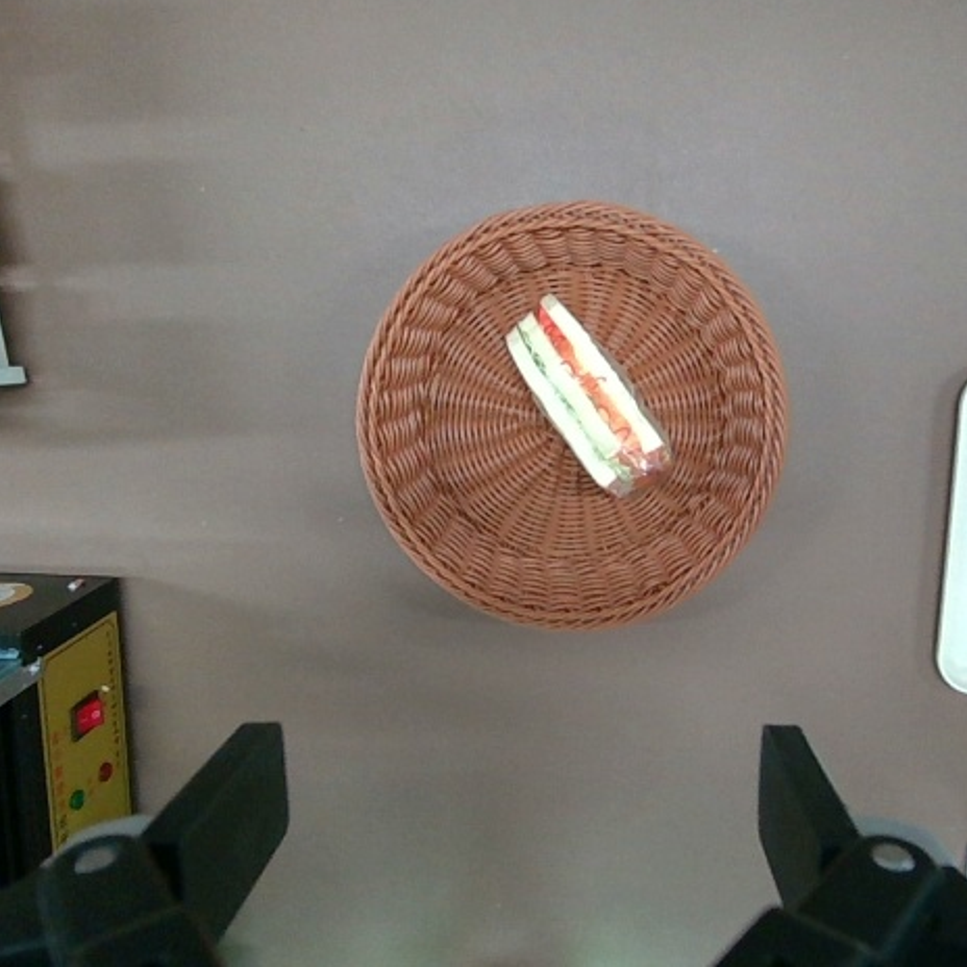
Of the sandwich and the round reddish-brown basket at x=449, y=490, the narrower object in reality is the sandwich.
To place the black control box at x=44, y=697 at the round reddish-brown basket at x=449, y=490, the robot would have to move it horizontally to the right in the image.
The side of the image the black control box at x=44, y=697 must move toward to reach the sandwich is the right.
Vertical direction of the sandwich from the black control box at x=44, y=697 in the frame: up
